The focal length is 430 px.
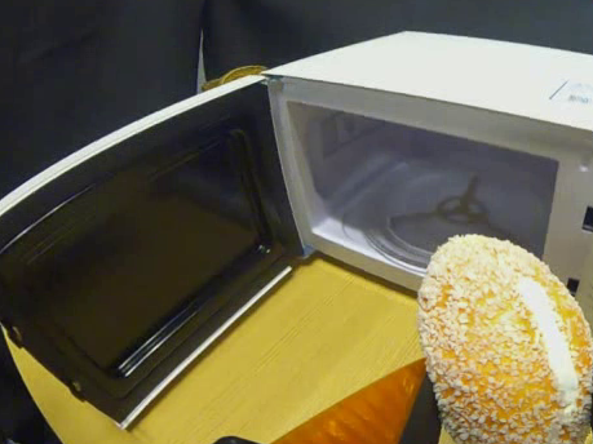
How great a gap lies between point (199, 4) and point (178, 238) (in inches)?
26.61

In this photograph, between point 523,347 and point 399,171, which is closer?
point 523,347

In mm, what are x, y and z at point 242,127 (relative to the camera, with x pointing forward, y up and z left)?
(373, 93, 55)

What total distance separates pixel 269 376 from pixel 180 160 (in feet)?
0.763

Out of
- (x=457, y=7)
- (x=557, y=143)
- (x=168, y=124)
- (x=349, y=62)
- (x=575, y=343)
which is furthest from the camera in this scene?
(x=457, y=7)

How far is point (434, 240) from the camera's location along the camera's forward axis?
421mm

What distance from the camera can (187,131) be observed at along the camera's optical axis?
32.9 centimetres

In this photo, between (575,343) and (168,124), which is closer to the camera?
(575,343)

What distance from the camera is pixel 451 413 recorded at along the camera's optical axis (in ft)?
0.365

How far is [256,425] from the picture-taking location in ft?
1.129

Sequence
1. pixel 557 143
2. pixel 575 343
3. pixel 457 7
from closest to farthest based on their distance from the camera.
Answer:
pixel 575 343 < pixel 557 143 < pixel 457 7

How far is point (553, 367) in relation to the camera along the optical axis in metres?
0.097

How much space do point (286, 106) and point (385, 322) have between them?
258 mm

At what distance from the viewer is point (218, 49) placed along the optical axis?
2.760ft

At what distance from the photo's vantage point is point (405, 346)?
381mm

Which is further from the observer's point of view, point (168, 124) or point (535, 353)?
point (168, 124)

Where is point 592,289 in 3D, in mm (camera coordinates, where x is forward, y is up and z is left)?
(228, -60, -198)

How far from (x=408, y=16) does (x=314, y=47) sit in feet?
0.695

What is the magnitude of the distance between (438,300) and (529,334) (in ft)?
0.105

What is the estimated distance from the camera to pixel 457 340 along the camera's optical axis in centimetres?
11.5

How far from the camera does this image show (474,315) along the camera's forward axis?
0.377 ft

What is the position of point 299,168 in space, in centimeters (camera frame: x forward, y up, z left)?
(43.1, 6.1, -0.2)

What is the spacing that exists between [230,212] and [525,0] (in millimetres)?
468
